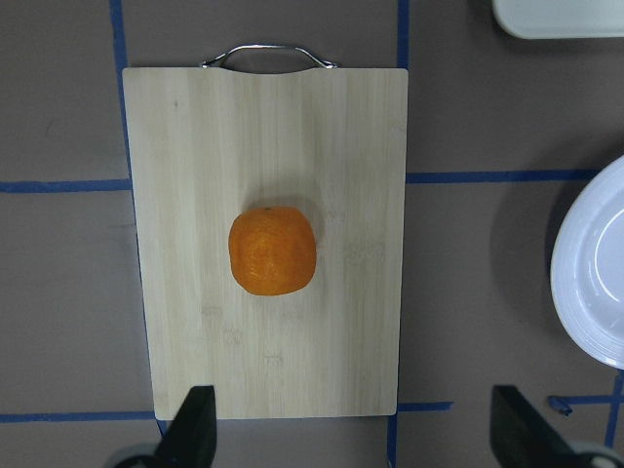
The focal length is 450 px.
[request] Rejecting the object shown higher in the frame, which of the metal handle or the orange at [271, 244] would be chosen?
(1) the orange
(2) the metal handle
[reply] (1)
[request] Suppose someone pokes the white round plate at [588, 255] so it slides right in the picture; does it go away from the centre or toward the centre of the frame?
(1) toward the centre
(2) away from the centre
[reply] (2)
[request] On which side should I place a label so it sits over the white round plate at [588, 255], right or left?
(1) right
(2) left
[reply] (1)
